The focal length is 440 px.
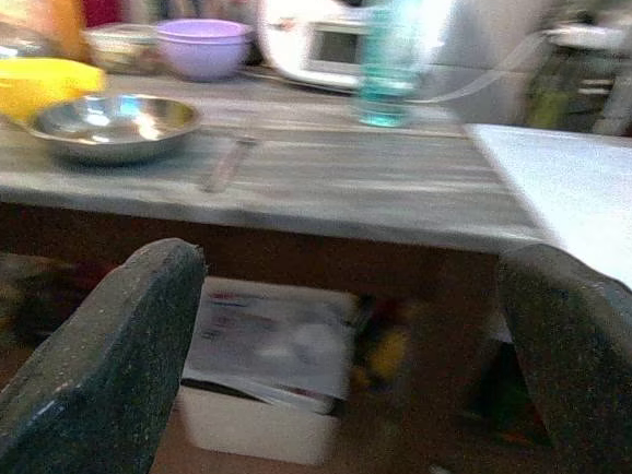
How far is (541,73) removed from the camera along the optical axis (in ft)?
2.79

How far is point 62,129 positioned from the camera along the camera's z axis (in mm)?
430

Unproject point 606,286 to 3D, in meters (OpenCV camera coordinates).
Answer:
(0.048, 0.008, 0.074)

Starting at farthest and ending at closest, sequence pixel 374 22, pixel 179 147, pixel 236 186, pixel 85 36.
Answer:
pixel 85 36 → pixel 374 22 → pixel 179 147 → pixel 236 186

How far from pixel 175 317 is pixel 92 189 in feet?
1.03

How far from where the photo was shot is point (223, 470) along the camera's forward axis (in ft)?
2.94

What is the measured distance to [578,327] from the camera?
0.238ft

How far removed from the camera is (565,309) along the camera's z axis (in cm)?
7.6

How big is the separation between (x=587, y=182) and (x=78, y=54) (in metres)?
0.76

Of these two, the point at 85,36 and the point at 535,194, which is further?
the point at 85,36

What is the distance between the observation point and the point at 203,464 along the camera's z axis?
901 mm

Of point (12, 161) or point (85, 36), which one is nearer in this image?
point (12, 161)

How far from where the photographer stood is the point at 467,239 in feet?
1.11

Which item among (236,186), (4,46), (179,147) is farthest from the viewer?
(4,46)

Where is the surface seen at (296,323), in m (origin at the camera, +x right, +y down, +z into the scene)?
(-0.039, 0.173, 0.889)

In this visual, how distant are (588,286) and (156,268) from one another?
7.4 centimetres

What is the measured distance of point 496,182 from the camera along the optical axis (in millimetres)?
425

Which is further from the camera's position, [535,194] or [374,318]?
[374,318]

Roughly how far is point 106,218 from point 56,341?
33.4 centimetres

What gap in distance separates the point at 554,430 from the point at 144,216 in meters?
0.34

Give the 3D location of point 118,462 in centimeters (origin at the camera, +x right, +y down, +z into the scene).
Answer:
(-2.8, 3.2, 6.3)

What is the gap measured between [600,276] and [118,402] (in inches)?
3.18

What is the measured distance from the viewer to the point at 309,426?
83.3cm
